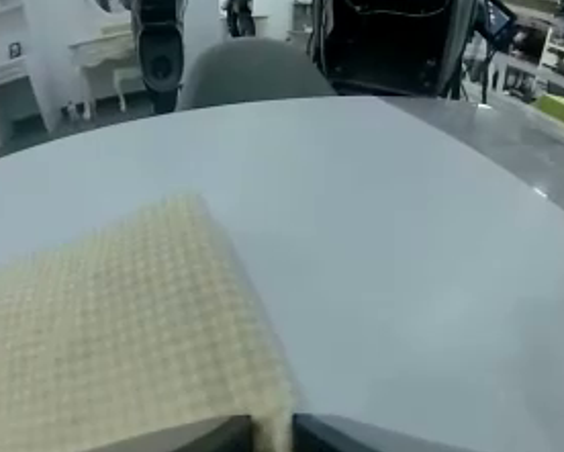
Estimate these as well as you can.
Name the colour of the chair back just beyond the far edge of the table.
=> Grey
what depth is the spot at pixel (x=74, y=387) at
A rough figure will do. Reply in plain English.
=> The spot at pixel (x=74, y=387) sits about 10 cm away.
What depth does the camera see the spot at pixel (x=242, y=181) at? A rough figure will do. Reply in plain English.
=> Estimated at 25 cm.
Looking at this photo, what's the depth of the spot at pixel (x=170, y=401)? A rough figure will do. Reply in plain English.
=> 10 cm, roughly.
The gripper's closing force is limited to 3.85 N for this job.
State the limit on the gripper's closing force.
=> The gripper's closing force is limited to 3.85 N.
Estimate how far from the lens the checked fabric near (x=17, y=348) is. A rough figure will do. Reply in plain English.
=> Somewhere near 11 cm.
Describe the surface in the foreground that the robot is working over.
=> A smooth white tabletop
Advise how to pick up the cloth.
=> Pinch it gently at a corner or edge and lift slowly so it doesn't bunch up or drag.
